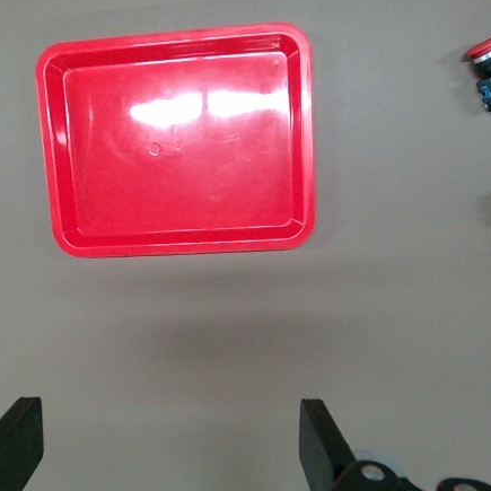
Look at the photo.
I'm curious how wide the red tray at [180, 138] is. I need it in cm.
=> About 33.2 cm, judging by the image.
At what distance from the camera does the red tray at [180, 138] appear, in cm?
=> Somewhere near 55.5 cm.
